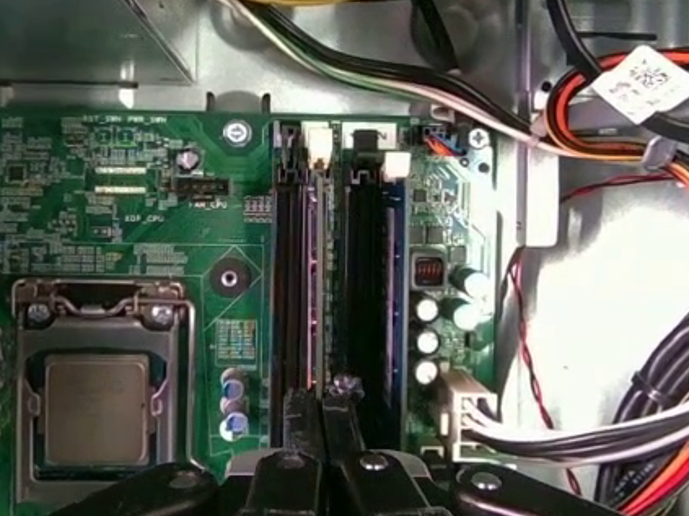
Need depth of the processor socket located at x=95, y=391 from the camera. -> From where the picture was taken, the processor socket located at x=95, y=391 is about 18.6 centimetres away.
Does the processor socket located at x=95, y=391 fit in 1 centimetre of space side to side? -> no
